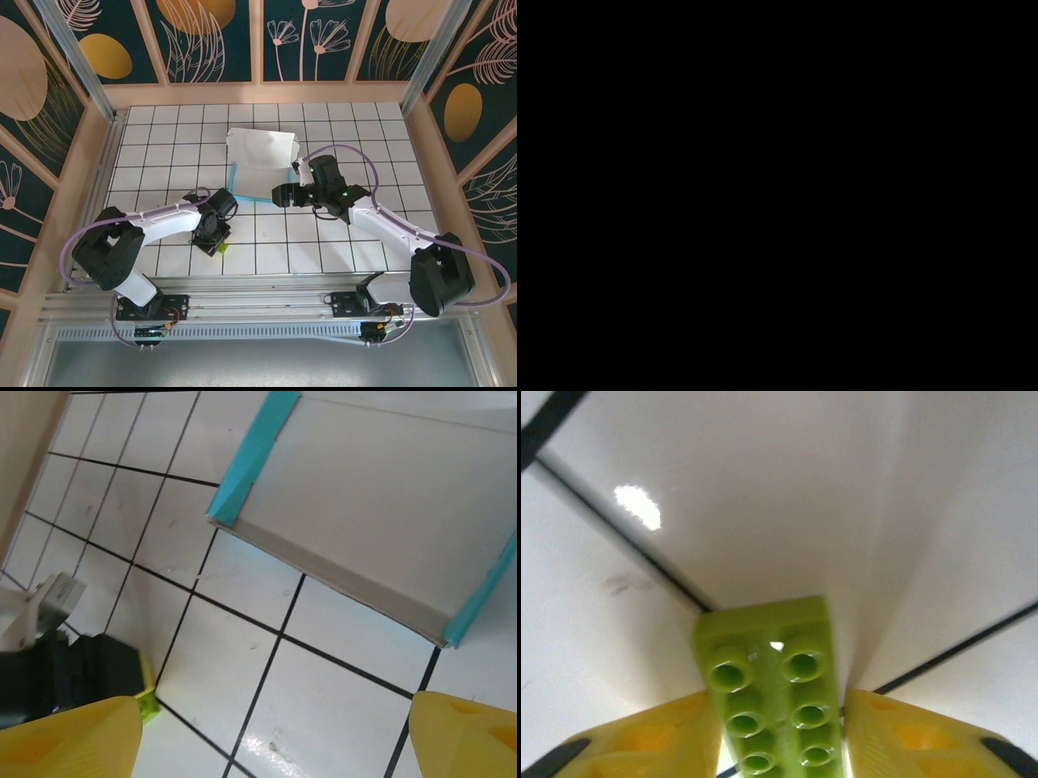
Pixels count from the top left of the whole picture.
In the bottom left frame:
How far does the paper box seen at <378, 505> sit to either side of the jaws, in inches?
The arm's lateral step to align the jaws with the paper box seen at <378, 505> is 2.9 in to the right.
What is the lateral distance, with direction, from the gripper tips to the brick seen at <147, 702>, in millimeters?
The lateral shift required before the jaws line up with the brick seen at <147, 702> is 106 mm to the left.
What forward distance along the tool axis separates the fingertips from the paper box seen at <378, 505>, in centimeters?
To be level with the paper box seen at <378, 505>, the gripper must still advance 16.6 cm.
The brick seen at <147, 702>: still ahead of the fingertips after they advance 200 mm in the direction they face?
No.
